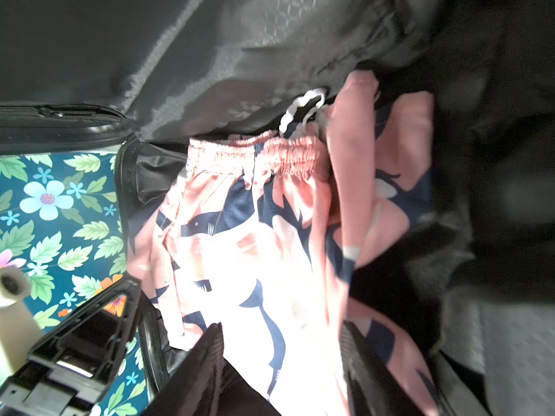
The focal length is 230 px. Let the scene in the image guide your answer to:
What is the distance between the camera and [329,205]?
0.132m

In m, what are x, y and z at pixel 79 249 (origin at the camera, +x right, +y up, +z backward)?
(-0.501, -0.097, -0.598)

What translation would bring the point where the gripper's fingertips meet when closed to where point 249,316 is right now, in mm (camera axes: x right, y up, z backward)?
(-24, -43, -115)

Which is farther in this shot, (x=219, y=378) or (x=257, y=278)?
(x=257, y=278)

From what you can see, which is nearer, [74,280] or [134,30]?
[134,30]

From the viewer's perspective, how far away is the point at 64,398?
0.186 m

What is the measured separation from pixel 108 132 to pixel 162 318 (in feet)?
0.713

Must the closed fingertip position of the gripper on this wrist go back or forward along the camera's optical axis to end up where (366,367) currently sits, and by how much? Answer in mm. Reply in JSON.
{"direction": "back", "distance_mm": 26}

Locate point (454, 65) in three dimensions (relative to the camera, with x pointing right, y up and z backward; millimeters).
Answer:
(80, 60, -103)

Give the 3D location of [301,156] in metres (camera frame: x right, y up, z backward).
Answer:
(0.017, 0.033, -0.157)

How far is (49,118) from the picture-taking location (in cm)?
21.5

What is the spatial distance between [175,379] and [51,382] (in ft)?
0.676

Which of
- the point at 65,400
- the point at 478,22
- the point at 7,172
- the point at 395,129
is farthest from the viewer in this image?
the point at 7,172

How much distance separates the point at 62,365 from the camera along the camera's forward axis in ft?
0.612

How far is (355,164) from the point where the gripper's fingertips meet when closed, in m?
0.078

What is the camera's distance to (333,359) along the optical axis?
4.30 inches

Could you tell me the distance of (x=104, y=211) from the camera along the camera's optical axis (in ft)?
2.100

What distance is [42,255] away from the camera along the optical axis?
550 mm

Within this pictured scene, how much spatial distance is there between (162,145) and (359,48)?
0.701ft

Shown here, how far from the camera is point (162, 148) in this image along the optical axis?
0.253 metres

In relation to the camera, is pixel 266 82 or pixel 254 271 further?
pixel 254 271

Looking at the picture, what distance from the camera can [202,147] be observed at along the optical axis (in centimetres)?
21.9

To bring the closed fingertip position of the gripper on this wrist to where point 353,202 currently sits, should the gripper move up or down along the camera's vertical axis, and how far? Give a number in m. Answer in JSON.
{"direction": "up", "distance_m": 0.050}

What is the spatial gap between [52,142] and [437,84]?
1.076ft

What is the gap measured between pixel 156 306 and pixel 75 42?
245mm

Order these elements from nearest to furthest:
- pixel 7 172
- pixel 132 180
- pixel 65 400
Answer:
pixel 65 400, pixel 132 180, pixel 7 172

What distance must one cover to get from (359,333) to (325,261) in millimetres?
36
